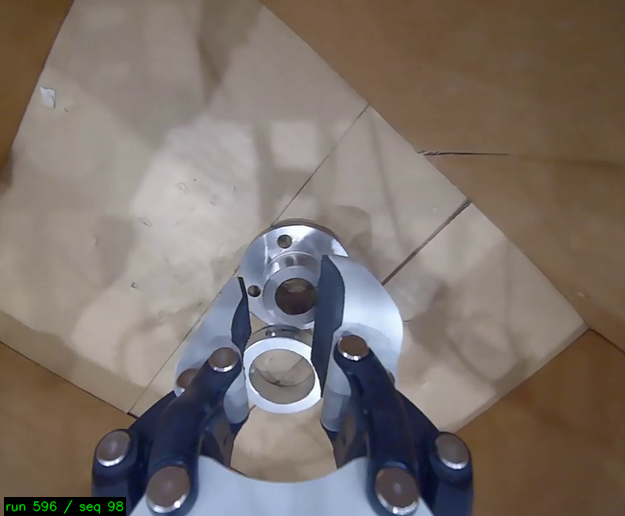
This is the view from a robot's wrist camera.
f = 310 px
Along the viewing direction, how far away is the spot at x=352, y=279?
102 millimetres.
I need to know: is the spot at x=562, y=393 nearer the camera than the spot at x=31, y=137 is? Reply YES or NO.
NO.
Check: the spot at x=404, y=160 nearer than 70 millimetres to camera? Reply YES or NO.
NO.
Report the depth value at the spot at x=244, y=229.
151 millimetres.
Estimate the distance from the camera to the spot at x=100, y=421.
172 millimetres.
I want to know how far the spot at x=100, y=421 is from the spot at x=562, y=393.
259 millimetres.
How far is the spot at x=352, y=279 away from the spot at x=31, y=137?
160 millimetres.
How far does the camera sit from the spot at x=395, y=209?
150 millimetres.
